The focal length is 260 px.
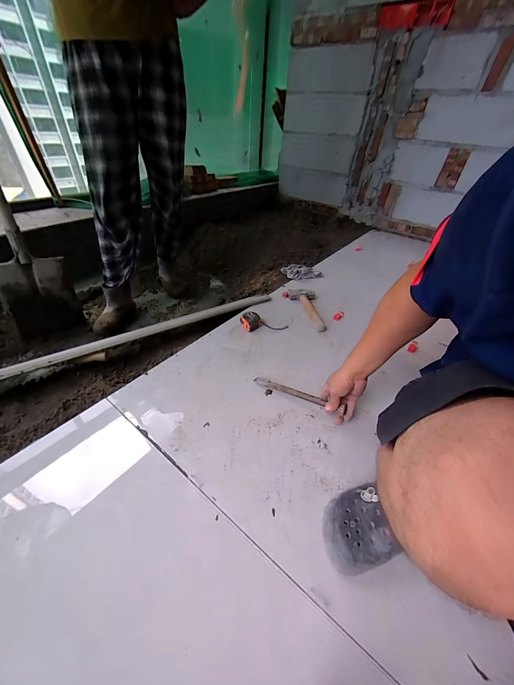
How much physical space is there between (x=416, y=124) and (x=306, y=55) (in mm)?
854

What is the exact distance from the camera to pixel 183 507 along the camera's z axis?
1.582 ft

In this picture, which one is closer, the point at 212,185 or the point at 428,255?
the point at 428,255

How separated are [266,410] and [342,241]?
4.652ft

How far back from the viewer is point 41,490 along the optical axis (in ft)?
1.586

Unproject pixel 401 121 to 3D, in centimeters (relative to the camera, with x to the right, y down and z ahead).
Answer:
(89.7, -137.4, 162.5)

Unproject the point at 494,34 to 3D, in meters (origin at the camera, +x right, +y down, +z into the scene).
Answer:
(1.141, -1.483, 1.261)

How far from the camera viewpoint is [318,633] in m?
0.373

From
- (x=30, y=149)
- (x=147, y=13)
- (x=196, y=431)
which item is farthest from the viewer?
(x=30, y=149)

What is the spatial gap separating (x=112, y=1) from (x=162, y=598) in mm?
1312

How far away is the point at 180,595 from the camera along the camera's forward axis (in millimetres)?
405

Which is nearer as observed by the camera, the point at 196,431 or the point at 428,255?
the point at 428,255

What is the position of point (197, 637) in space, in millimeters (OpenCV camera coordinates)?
(-86, 425, 376)

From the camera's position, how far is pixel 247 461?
0.555 m

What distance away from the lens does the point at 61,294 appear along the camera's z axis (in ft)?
3.016

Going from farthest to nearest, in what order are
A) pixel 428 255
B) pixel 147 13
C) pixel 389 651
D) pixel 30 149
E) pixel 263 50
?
pixel 263 50, pixel 30 149, pixel 147 13, pixel 389 651, pixel 428 255

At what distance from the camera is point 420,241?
1.690 meters

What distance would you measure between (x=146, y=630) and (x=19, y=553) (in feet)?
0.787

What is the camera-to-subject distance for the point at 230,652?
1.208 feet

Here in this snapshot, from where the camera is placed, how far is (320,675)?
0.347 m

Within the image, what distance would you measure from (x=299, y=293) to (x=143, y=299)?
703 mm

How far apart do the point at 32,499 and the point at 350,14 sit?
2.872 metres

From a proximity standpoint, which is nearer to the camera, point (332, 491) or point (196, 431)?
point (332, 491)
